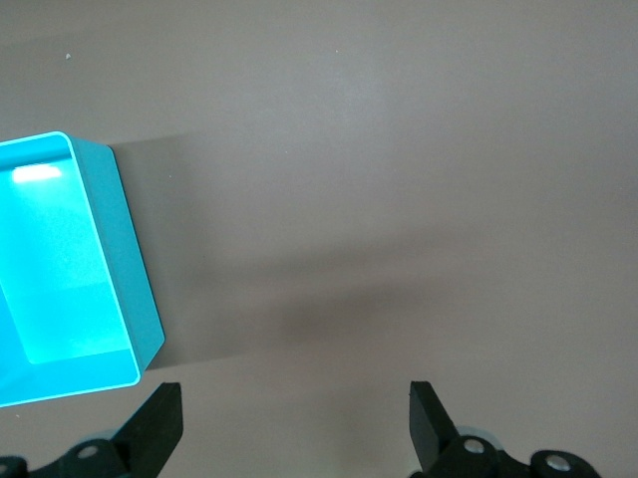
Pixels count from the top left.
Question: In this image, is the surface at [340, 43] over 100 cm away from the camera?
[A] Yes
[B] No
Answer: B

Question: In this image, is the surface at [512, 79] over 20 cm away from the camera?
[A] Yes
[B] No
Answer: A

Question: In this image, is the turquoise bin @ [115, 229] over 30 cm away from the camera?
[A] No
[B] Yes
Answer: B

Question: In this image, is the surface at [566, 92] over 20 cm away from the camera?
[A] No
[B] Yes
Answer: B

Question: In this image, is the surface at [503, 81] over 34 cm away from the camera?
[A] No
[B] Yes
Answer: B

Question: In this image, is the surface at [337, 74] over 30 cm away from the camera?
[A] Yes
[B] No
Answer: A

